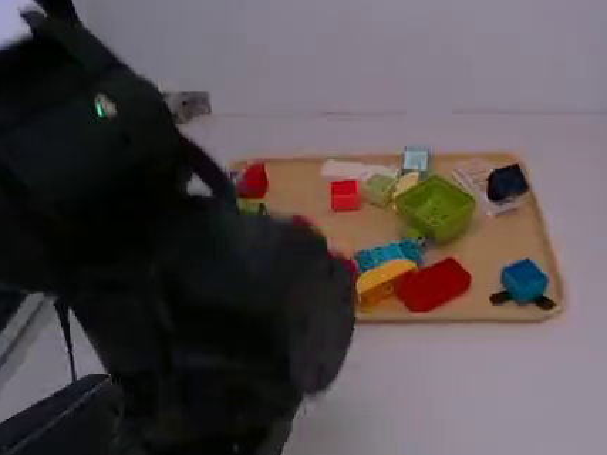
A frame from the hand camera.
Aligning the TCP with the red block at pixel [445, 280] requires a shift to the right.
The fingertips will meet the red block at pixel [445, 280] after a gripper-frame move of 5.4 cm to the right, 22.8 cm down and 37.3 cm forward.
